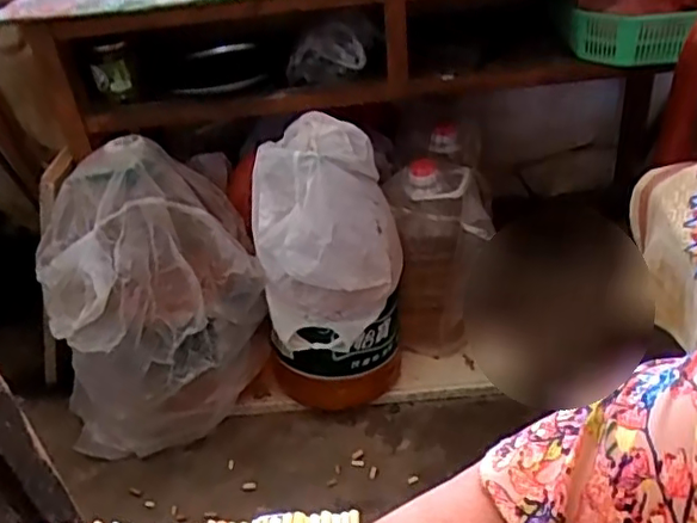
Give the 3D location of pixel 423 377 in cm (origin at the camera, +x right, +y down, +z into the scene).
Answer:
(13.2, 20.6, 117.3)

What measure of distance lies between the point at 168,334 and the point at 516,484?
2.579 feet

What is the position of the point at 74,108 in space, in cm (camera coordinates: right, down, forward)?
(-42.4, -23.8, 102.7)

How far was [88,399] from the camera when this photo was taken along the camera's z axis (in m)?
1.097

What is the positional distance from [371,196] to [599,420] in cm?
76.5

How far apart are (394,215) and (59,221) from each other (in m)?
0.524

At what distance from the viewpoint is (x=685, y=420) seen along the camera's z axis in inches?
9.07

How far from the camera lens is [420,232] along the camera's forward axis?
112.8 cm

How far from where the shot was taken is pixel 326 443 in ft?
3.615

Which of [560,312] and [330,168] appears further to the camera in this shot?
[560,312]

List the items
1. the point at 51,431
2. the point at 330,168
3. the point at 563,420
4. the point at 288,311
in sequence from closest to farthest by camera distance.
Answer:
1. the point at 563,420
2. the point at 330,168
3. the point at 288,311
4. the point at 51,431

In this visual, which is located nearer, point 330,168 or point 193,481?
point 330,168

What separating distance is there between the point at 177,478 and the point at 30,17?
2.350 ft

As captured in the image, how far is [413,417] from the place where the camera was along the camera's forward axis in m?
1.150

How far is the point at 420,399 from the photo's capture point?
1161 mm

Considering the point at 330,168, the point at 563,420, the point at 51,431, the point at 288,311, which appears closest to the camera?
the point at 563,420

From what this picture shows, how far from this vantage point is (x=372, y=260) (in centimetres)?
97.0

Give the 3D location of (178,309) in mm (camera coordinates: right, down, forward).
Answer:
(-251, 71, 980)

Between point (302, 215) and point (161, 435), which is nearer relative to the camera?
point (302, 215)

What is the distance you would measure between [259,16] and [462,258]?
1.691 ft

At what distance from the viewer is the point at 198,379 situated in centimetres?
104.7

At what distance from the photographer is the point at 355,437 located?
1.115 metres

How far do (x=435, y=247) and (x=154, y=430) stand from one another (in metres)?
0.552
